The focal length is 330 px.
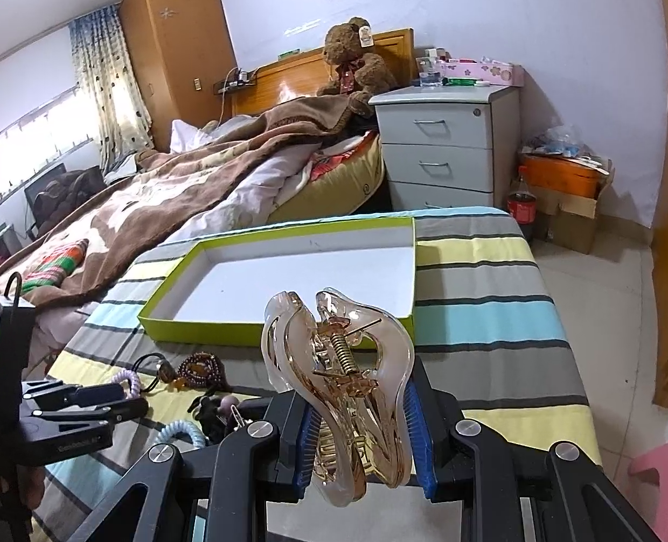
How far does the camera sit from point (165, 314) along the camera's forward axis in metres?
0.337

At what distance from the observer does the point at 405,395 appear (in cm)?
9.5

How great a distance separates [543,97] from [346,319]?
1.337m

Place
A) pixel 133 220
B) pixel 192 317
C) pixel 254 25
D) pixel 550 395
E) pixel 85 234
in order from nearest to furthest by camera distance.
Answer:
pixel 550 395 → pixel 192 317 → pixel 133 220 → pixel 85 234 → pixel 254 25

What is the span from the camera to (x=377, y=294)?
0.971 feet

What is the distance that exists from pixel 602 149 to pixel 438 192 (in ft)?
2.338

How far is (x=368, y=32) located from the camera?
1002mm

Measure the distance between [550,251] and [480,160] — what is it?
1.521 feet

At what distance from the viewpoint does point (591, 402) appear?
0.552 meters

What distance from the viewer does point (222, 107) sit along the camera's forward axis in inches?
81.21

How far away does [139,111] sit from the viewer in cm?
218.4

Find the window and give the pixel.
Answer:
(34, 146)

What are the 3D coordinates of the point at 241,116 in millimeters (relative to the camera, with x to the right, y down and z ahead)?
(-619, -1007, 1944)

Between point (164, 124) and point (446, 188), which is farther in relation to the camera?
point (164, 124)

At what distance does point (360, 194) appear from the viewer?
1.074 metres

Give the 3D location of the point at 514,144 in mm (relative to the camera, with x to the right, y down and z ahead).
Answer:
(644, -468, 1011)

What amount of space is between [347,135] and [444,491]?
1.210 metres

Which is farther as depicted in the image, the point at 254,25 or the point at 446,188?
the point at 254,25
